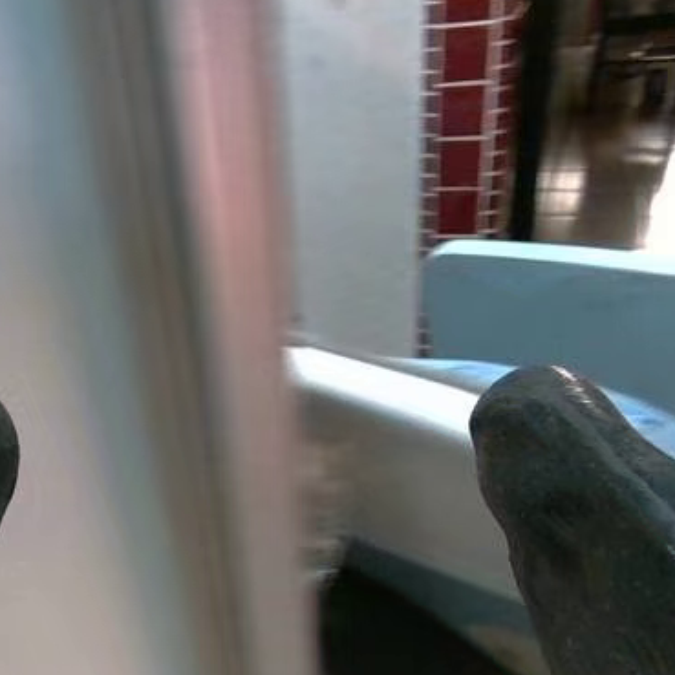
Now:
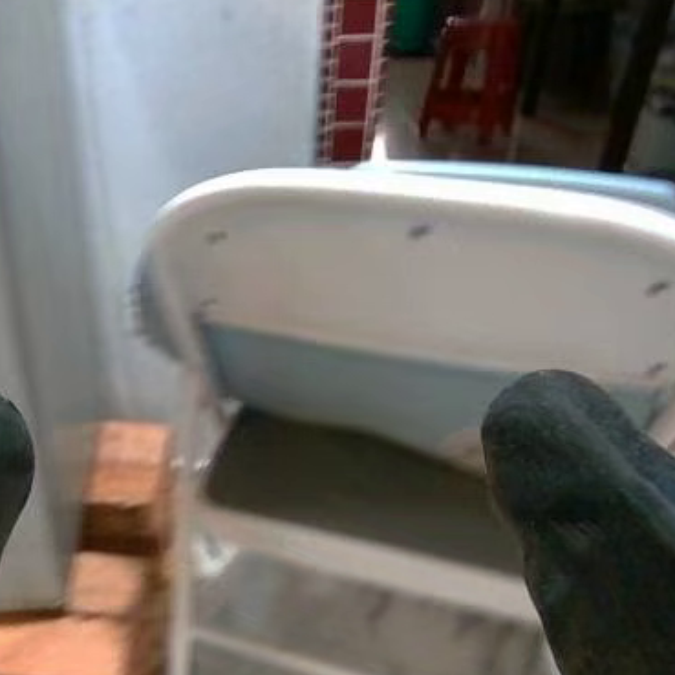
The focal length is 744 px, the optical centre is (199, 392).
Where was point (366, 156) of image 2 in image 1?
[486, 225]
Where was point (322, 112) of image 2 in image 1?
[424, 176]
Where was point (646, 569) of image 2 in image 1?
on the gripper
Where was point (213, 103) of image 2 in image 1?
[304, 163]
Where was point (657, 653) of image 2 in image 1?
on the gripper
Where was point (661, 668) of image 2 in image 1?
on the gripper
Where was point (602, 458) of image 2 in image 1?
on the gripper
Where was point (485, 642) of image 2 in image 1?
out of view
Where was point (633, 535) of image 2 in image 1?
on the gripper
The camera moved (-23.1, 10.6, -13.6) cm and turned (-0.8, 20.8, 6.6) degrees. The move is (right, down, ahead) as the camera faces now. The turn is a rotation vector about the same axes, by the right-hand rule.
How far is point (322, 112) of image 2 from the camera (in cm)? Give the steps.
In image 1: (424, 176)
Lens distortion: small
Corrected for the turn = (424, 176) rotated by (0.8, -20.8, -6.6) degrees = (122, 164)
Disparity in x = 122 − 322 = -200 px
Pixels from centre = 122 − 199 = -77 px
Depth = (focal length × move right − pixels from centre × move ahead) ÷ disparity = (744 × (-23.1) − (-77) × (-13.6)) ÷ (-200) = (-17186.4 − 1047.2) ÷ (-200) = -18233.6 ÷ (-200) = 91.2 cm
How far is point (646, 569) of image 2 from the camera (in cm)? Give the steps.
In image 1: it moves with the camera, so can't triangulate
Estimated depth ≈ 6.8 cm
